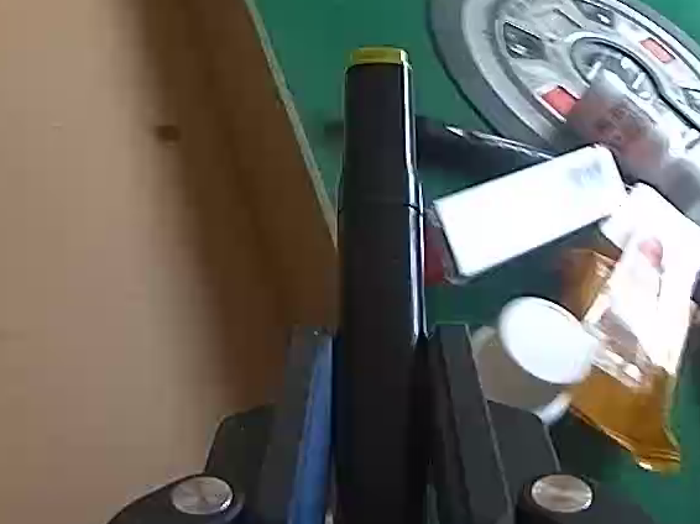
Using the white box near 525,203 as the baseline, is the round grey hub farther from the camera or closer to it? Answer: Farther
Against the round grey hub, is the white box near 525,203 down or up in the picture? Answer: Down
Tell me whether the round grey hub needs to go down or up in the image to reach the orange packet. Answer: Down
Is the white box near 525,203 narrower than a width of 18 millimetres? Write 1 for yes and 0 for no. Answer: 0
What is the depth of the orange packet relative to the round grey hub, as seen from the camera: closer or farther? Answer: Closer
